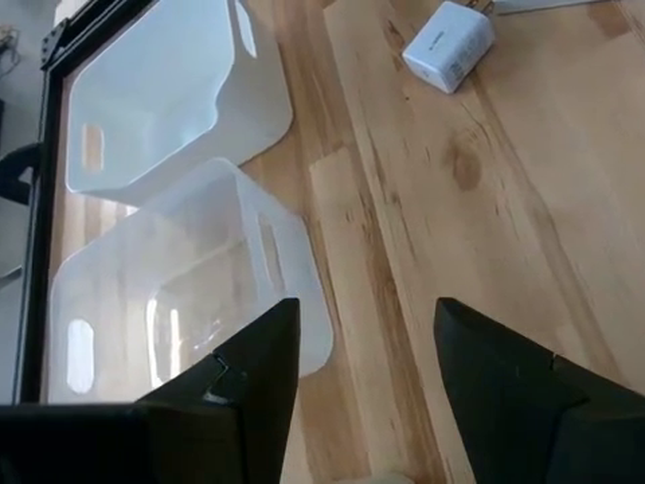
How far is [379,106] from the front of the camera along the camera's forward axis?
0.32 m

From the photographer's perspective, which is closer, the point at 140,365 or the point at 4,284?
the point at 140,365

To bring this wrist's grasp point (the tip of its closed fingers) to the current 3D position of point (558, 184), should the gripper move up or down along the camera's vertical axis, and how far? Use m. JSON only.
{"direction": "up", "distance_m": 0.052}

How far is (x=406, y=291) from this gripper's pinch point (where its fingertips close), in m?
0.17

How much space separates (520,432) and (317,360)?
0.758ft

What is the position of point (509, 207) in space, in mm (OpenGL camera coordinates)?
(110, 20, -252)

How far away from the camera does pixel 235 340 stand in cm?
8.1

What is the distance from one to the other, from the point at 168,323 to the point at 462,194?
26.9cm

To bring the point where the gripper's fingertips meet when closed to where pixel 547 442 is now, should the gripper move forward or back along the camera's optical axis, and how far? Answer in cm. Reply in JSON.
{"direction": "back", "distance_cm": 4.8}

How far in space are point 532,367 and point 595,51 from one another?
25.8cm

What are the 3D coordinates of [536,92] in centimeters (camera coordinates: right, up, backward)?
(13.1, 9.2, -26.2)

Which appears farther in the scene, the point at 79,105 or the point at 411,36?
the point at 79,105

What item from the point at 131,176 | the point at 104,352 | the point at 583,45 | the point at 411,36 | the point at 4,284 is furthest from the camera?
the point at 4,284

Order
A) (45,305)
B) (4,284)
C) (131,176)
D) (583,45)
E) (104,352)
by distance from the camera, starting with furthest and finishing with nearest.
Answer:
(4,284) → (45,305) → (131,176) → (104,352) → (583,45)

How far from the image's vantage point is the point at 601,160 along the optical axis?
23.2cm

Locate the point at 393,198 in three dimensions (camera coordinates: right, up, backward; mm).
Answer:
(48, 30, -296)

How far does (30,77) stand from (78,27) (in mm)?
3439

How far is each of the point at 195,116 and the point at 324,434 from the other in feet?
1.07

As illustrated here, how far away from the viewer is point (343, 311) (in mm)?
294

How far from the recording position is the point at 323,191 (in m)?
0.33

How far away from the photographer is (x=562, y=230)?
233 millimetres

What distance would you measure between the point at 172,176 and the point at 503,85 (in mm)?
265

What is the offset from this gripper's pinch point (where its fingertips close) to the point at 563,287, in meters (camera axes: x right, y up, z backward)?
(0.114, -0.004, -0.116)

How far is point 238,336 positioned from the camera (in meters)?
0.08

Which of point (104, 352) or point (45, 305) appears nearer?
point (104, 352)

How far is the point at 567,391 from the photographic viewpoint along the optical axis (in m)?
0.06

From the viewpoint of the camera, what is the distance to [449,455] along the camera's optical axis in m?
0.23
